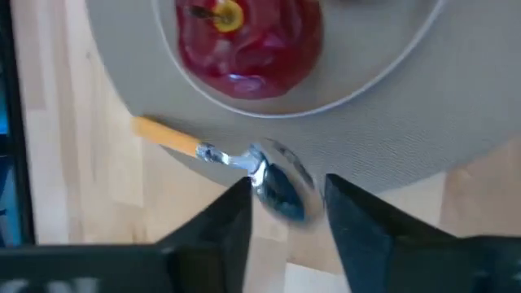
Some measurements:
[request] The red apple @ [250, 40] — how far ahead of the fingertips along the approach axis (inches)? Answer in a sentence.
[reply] To be level with the red apple @ [250, 40], the gripper must still advance 0.8in.
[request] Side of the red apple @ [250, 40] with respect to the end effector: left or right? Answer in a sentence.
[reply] In the photo, the red apple @ [250, 40] is found to the left of the gripper.
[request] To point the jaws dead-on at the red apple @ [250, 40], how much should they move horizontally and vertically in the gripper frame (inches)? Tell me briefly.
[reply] Move the gripper 0.6in left and 2.3in up.
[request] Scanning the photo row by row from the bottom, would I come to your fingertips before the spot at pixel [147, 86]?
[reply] Yes.
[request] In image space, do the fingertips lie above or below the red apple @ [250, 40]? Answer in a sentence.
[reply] The fingertips appear below the red apple @ [250, 40] in the shot.
